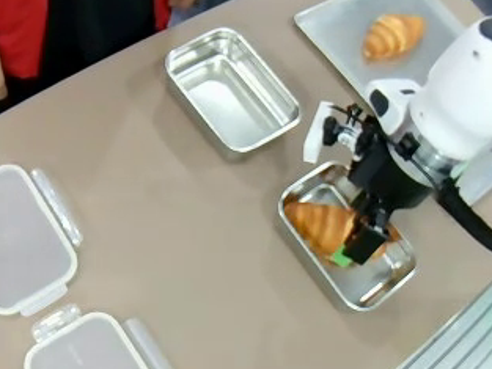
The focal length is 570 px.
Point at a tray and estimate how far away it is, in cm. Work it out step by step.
Position in the image: (227, 87)
Edge pixels: (193, 41), (269, 141)
Apparent size = √((269 - 193)² + (141 - 41)²) = 126 px
Real size ≈ 18.1 cm
Distance = focal length · real size / apparent size = 570 · 18.1 / 126 = 81.9 cm
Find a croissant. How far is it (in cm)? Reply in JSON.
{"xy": [395, 33], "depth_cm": 82.4}
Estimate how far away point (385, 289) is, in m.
0.70
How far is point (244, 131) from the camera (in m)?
0.79
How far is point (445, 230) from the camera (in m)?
0.78
